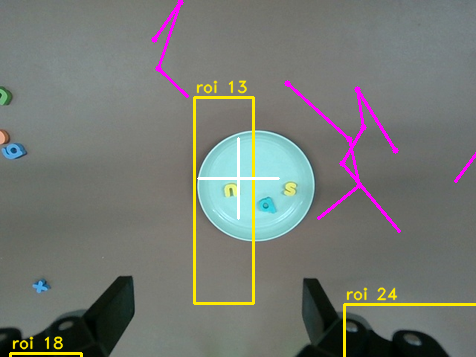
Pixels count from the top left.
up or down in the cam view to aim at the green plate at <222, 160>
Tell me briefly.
It's up.
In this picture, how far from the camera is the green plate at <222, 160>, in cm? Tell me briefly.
That's 49.5cm.
